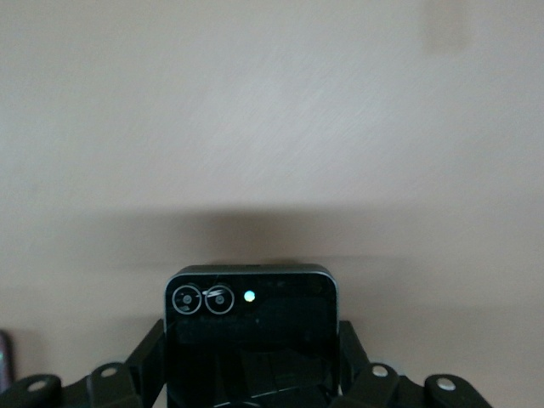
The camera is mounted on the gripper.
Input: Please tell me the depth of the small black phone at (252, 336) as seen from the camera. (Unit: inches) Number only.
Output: 5.3
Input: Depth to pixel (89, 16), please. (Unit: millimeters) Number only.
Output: 171
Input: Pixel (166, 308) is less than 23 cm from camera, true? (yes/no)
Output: Yes
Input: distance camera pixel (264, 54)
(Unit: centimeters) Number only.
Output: 17.3
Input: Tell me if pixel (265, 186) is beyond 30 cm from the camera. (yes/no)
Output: No
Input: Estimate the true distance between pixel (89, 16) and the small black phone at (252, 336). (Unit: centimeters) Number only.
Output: 17.9
